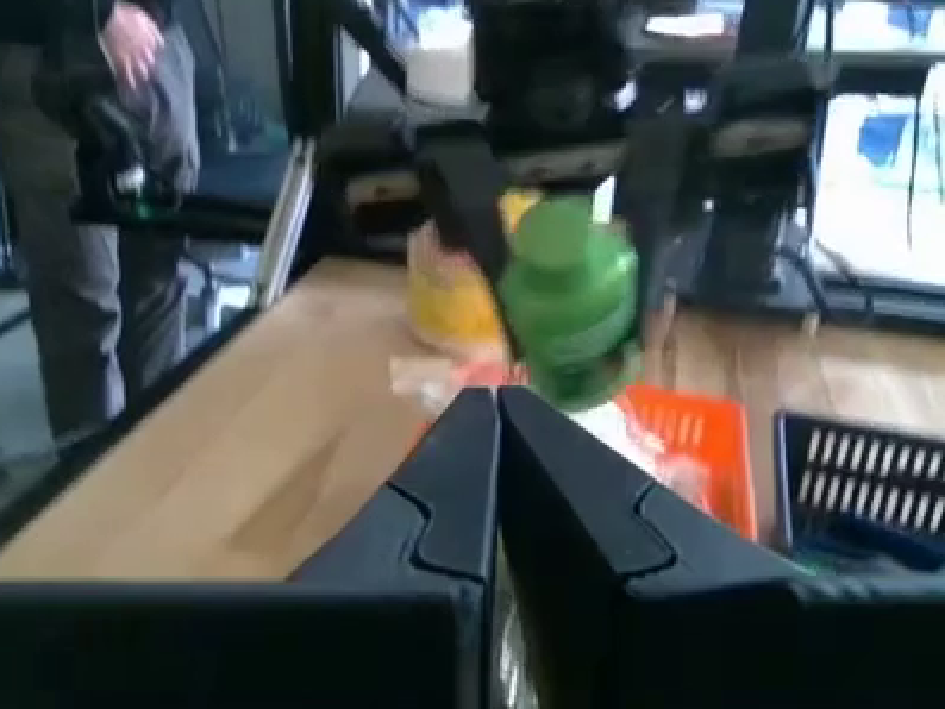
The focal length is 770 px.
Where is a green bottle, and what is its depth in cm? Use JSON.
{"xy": [567, 291], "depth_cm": 20.3}
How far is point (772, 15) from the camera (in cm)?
53.3
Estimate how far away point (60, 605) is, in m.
0.03
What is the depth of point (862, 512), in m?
0.40
